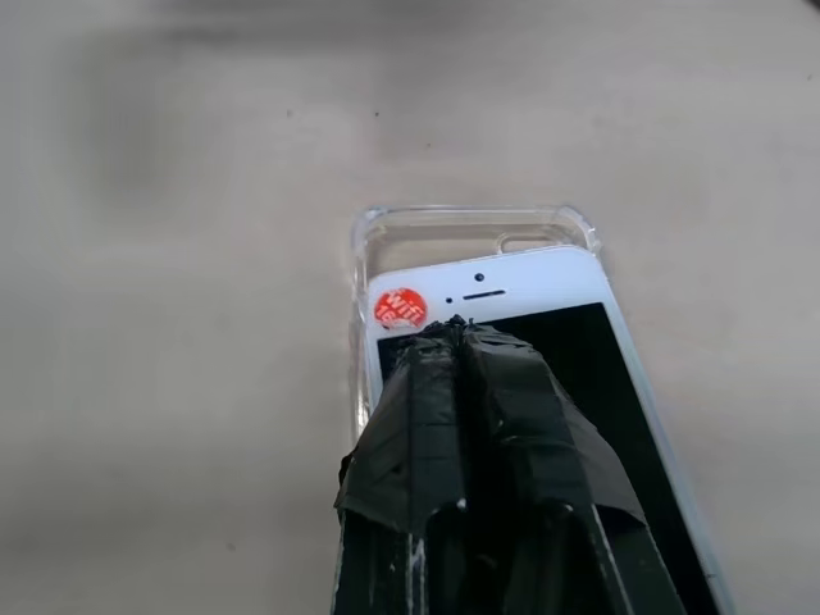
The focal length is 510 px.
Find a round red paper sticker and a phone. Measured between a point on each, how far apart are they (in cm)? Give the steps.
Round red paper sticker: pixel (400, 308), depth ≈ 11.4 cm
Phone: pixel (545, 295), depth ≈ 11.7 cm
Offset in the image plane ≈ 3.4 cm
Depth offset = 11.7 - 11.4 = 0.3 cm
Distance = √(offset in the image plane² + depth offset²) = √(3.4² + 0.3²) = 3.4 cm
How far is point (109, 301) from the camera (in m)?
0.114
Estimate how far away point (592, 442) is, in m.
0.064
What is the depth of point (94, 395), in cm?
10.5
